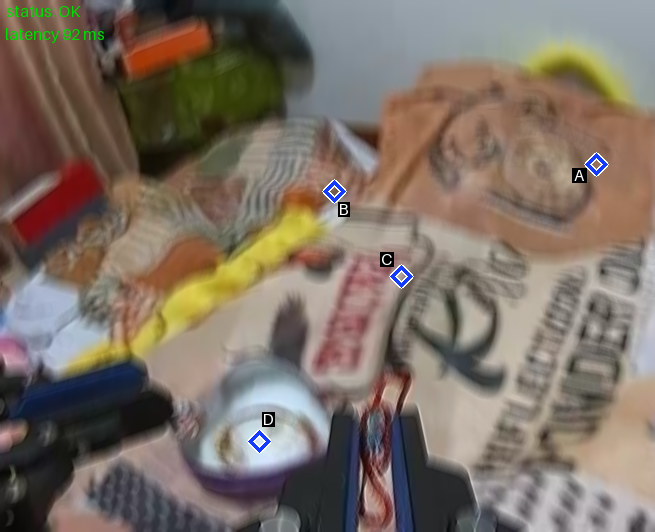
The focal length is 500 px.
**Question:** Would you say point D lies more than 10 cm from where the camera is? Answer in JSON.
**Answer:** {"value": true}

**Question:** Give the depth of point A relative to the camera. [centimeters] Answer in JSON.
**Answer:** {"value_cm": 60.6}

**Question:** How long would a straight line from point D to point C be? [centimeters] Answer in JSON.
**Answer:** {"value_cm": 19.4}

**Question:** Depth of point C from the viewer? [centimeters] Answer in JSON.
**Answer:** {"value_cm": 43.0}

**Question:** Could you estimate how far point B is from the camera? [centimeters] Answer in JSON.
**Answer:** {"value_cm": 104.4}

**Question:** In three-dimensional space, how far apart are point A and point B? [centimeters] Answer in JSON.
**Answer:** {"value_cm": 56.0}

